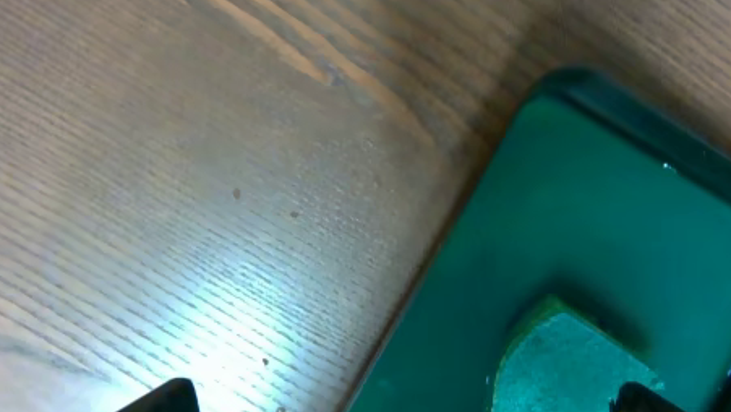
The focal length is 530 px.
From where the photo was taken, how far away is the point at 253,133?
10.44 inches

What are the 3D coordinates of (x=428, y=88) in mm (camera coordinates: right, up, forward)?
(32, 59, 264)

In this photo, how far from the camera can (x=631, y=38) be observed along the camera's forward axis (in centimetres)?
26.4

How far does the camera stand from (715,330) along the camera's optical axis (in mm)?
268

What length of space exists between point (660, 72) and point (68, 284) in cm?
31.9

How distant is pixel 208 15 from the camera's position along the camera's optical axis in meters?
0.262

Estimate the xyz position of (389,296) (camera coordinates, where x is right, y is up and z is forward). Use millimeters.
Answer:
(13, -46, 270)

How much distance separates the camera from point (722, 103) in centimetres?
26.6

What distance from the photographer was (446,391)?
0.887 feet

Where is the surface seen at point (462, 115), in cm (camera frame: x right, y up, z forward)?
(5.0, 4.5, 26.5)

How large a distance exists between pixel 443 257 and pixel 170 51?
0.167m

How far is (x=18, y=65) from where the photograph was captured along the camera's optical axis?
26.3 centimetres

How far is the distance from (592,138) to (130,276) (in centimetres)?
24.3

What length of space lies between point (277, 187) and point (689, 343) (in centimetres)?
23.4

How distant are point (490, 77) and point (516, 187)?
0.057 meters

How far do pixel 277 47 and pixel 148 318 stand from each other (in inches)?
5.87

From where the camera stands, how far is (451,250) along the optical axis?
0.267 metres

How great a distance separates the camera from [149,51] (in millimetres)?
263
